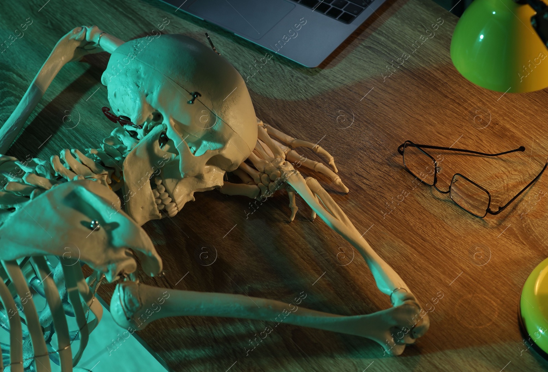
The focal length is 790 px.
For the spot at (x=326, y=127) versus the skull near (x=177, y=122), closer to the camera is the skull near (x=177, y=122).
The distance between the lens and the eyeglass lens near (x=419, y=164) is 85.3cm.
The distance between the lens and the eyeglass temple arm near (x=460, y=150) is 85.2cm.
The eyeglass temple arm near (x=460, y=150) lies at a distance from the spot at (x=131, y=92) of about 35.3cm.
